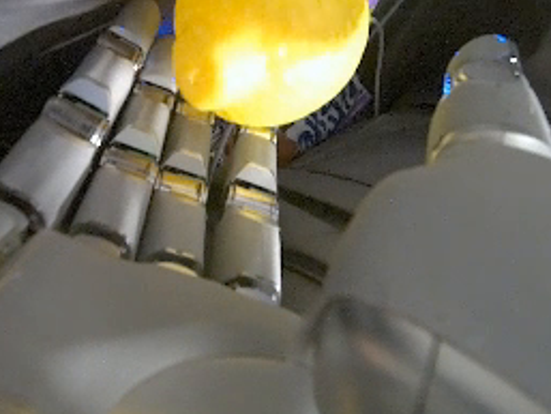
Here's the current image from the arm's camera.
> please estimate depth for the point at 224,74
11.6cm
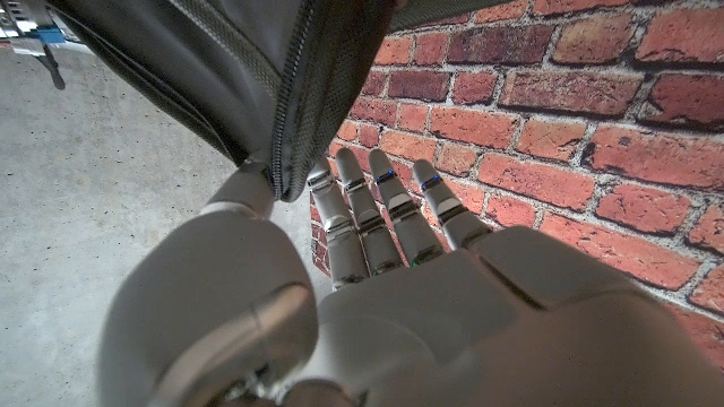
> please estimate depth for the point at 623,216
39.2cm
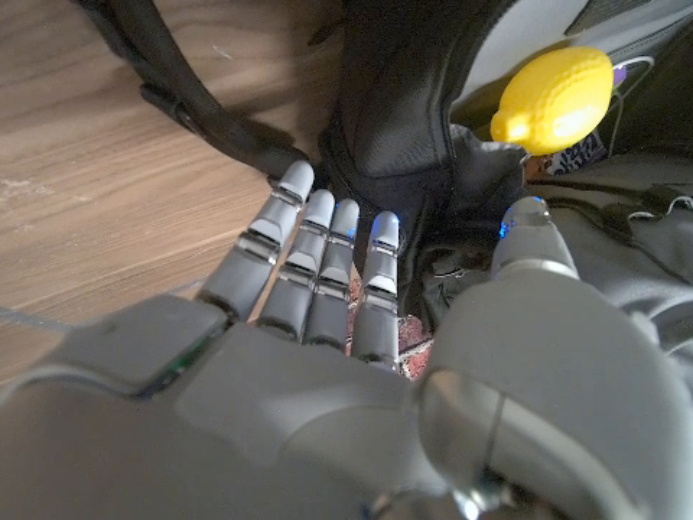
> please estimate depth for the point at 410,68
13.7cm
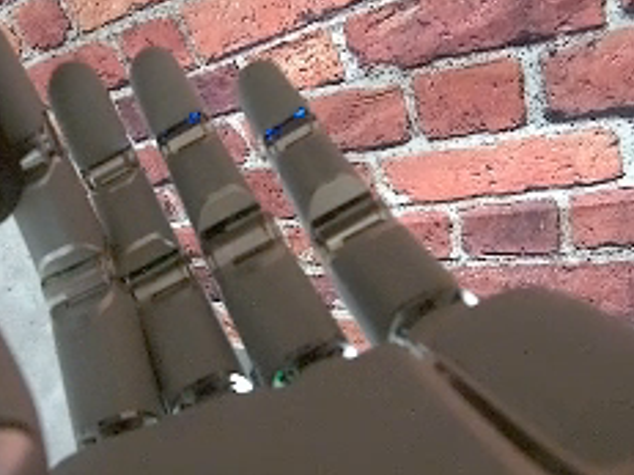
> please estimate depth for the point at 410,70
60.3cm
